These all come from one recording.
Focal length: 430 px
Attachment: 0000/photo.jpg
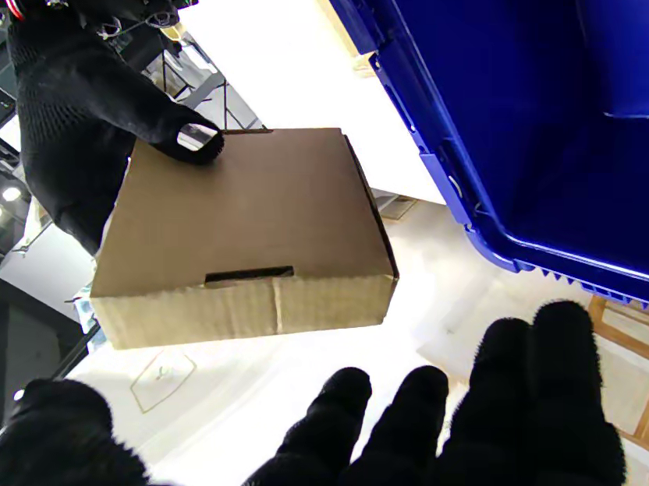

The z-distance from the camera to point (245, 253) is 156 mm.
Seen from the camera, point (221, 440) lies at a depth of 683 mm.
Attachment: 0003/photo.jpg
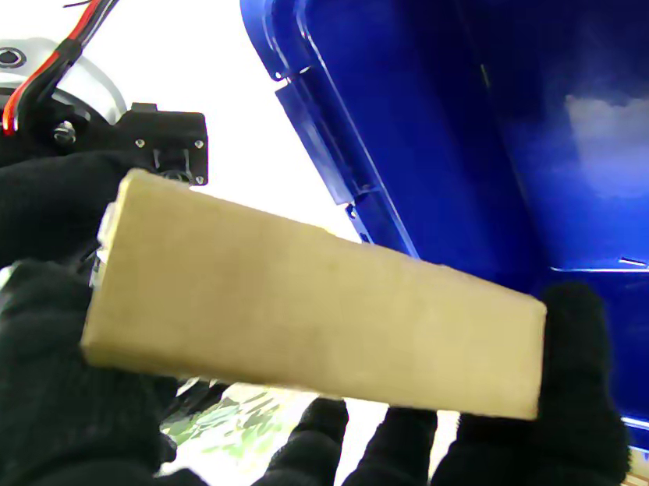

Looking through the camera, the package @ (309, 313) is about 74 mm away.
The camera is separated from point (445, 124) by 273 mm.
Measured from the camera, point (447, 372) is 84 mm away.
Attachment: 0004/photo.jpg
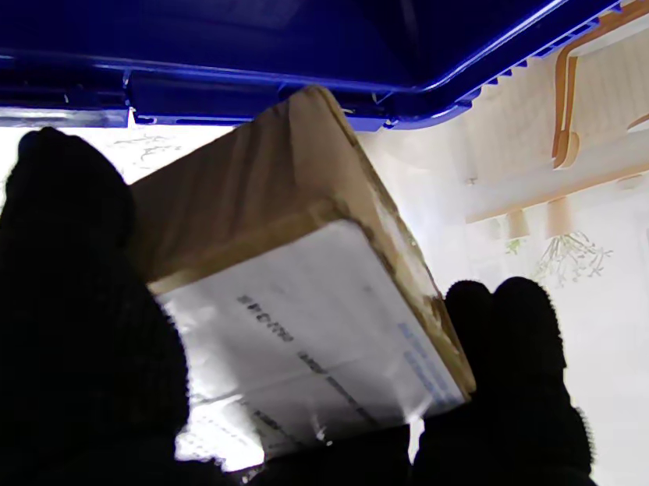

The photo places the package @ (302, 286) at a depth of 80 mm.
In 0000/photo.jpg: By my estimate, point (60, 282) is 4321 mm from the camera.
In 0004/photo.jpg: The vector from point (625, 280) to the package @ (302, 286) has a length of 519 mm.
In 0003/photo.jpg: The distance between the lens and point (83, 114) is 208 mm.
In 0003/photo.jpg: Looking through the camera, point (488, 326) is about 90 mm away.
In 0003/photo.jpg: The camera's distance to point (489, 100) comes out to 301 mm.
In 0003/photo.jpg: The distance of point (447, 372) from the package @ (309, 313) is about 33 mm.
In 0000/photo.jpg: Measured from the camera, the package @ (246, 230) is 166 mm away.
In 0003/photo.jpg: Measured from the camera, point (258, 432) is 702 mm away.
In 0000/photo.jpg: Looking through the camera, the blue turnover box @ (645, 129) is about 298 mm away.
